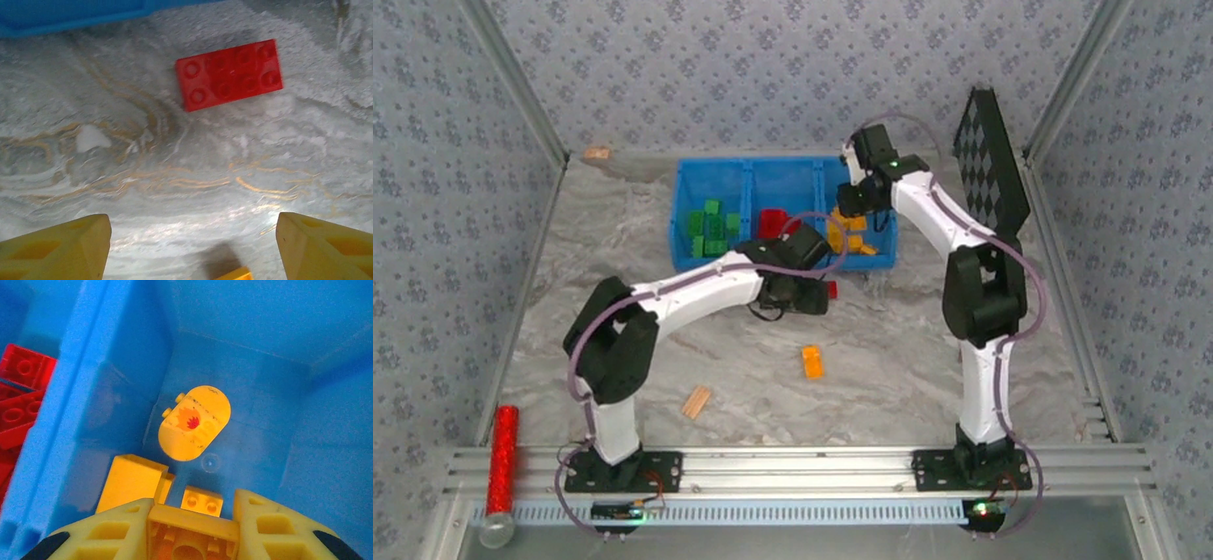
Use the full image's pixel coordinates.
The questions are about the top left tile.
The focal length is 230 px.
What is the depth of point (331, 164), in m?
0.178
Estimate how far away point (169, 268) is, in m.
0.170
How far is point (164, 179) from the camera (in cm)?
16.1
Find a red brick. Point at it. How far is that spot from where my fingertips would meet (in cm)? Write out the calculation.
Where the fingertips would meet: pixel (192, 226), depth ≈ 9.3 cm
Red brick: pixel (230, 74), depth ≈ 13.9 cm
Ahead = object depth - fingertip depth = 13.9 - 9.3 = 4.6 cm
Right of the fingertips ≈ 2.3 cm
Down from the fingertips ≈ -7.5 cm
Total distance = sqrt(ahead^2 + right^2 + down^2) = sqrt(4.6^2 + 2.3^2 + (-7.5)^2) = 9.1 cm
